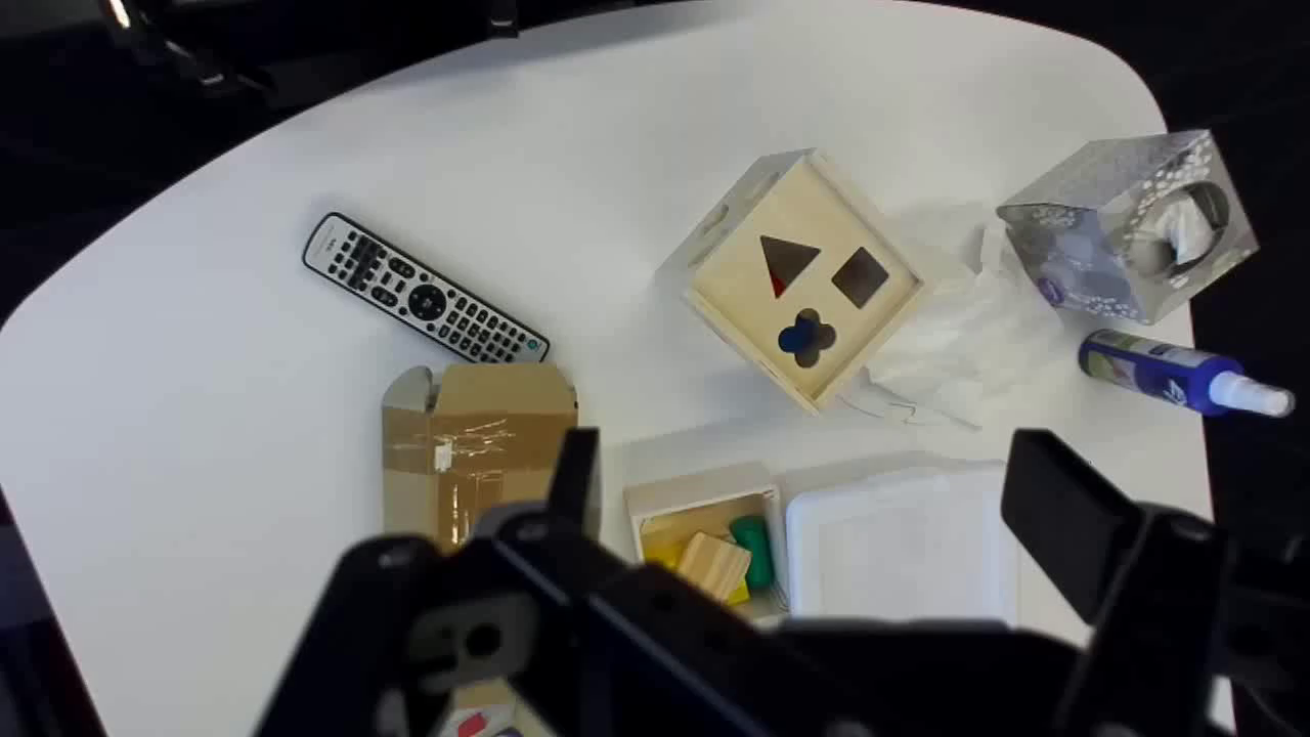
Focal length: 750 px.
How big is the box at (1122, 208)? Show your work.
Actual span ≈ 16.7 cm
Opposite edges: (1082, 149), (1185, 301)
Span in pixels = √((1185 − 1082)² + (301 − 149)²) = 184 px
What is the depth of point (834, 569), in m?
0.629
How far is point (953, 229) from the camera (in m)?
0.708
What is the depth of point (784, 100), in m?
0.656
